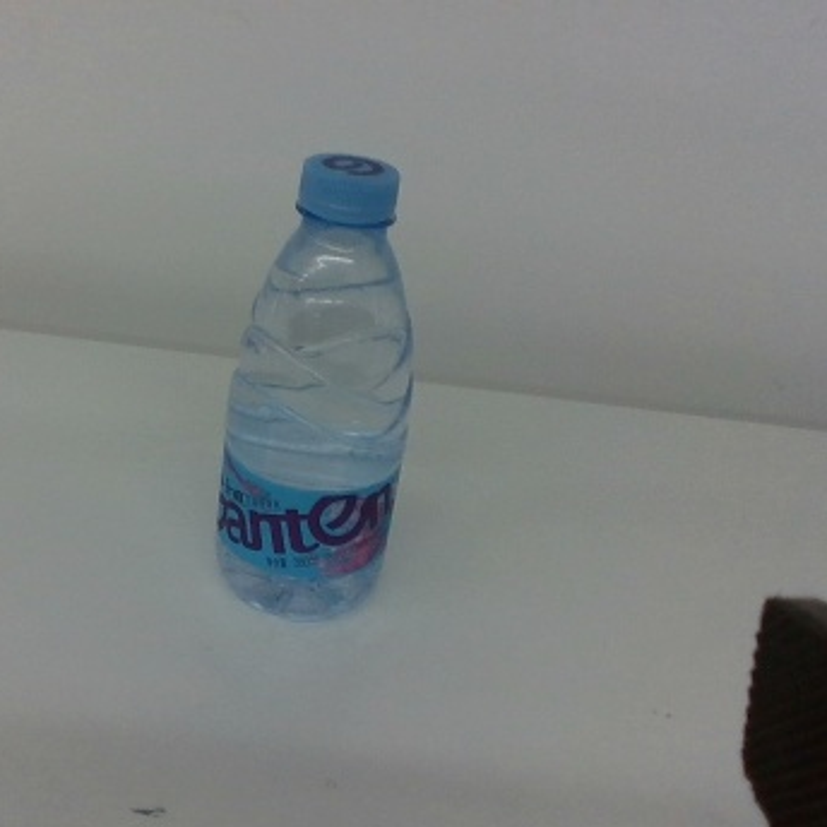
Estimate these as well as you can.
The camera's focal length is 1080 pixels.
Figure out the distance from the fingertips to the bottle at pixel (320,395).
Distance is 0.231 m.

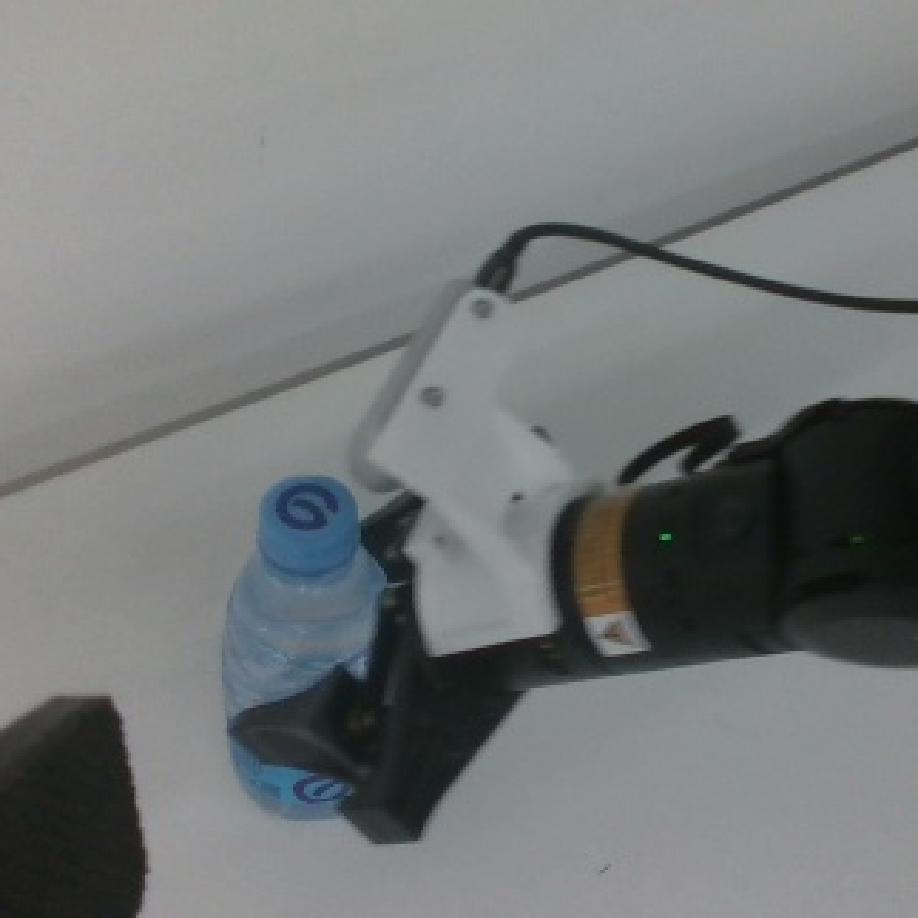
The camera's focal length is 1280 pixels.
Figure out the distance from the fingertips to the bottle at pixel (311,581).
Distance is 0.329 m.

